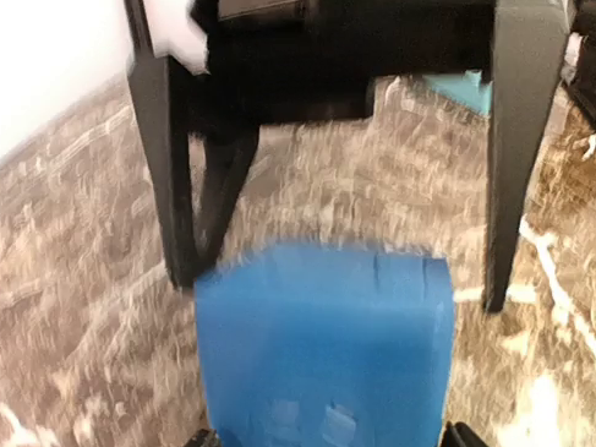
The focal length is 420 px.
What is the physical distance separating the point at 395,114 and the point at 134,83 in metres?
0.33

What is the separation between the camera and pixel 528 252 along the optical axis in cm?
23.5

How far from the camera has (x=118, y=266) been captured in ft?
0.89

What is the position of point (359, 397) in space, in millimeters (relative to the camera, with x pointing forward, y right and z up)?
(77, 12, -34)

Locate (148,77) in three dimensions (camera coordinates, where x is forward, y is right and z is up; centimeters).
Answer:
(12.4, -4.9, 4.7)

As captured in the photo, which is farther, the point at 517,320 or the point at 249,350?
the point at 517,320

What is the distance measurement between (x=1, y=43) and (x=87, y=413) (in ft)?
1.83

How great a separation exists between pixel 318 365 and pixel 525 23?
0.09 m

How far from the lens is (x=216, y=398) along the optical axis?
0.09m

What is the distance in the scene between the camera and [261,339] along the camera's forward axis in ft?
0.27

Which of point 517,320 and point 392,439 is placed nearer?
point 392,439

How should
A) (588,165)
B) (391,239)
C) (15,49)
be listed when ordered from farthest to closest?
1. (15,49)
2. (588,165)
3. (391,239)

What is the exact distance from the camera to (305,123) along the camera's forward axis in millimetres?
163

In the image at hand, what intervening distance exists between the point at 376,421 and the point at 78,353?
202mm

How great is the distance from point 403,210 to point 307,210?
0.219ft

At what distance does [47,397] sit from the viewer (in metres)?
0.19

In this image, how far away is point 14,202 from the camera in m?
0.37

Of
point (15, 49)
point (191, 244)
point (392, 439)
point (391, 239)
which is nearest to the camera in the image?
point (392, 439)

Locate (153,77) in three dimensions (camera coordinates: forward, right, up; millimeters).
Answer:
(123, -46, 46)

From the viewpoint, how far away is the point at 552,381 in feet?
0.55

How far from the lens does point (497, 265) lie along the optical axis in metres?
0.09

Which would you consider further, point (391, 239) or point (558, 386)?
point (391, 239)

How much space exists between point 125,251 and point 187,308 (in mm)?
81
